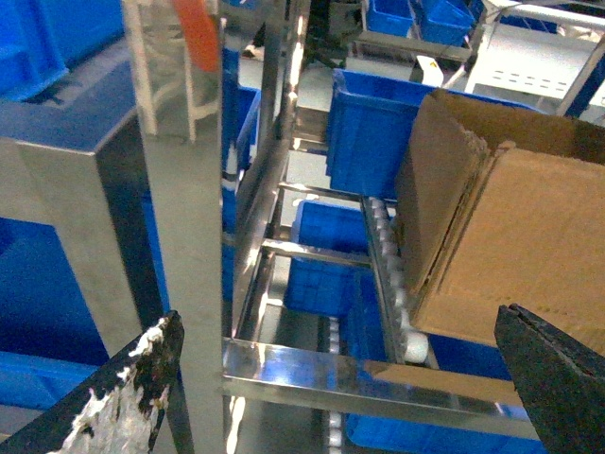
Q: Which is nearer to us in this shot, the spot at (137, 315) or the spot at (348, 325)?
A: The spot at (137, 315)
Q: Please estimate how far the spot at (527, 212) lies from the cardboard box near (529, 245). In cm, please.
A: 3.4 cm
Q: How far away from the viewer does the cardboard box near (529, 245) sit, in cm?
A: 33.1 cm
